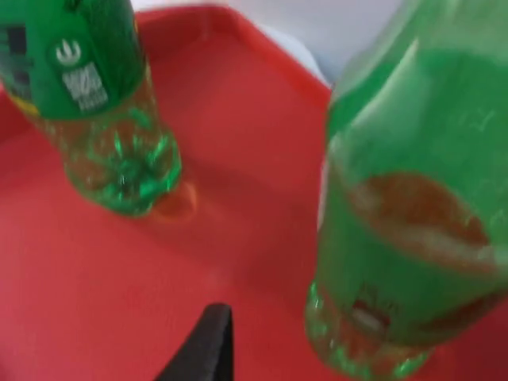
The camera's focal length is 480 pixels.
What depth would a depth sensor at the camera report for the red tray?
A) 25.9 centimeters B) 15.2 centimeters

A

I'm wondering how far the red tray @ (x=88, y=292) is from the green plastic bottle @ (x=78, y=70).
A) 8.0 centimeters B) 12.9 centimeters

B

